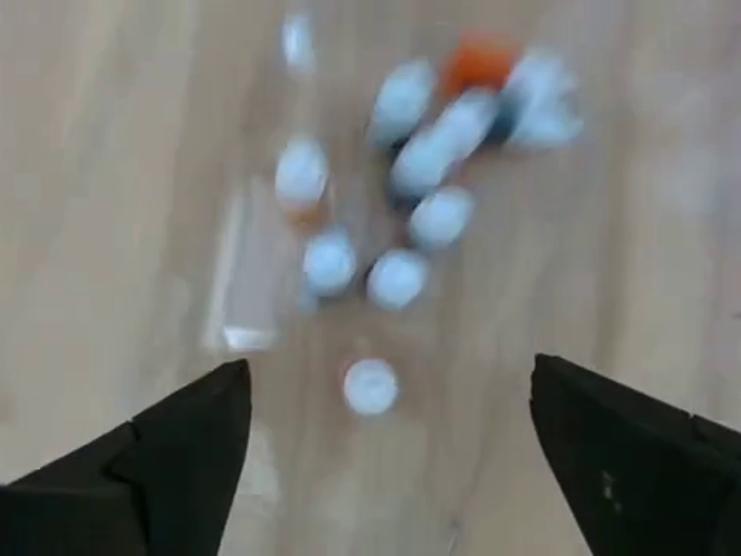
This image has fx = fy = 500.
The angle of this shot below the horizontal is 81 deg.
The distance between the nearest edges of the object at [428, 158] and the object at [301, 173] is 2.3 cm.
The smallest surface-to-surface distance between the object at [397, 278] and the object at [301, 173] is 2.8 cm.
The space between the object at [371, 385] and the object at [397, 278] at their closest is 1.7 cm.
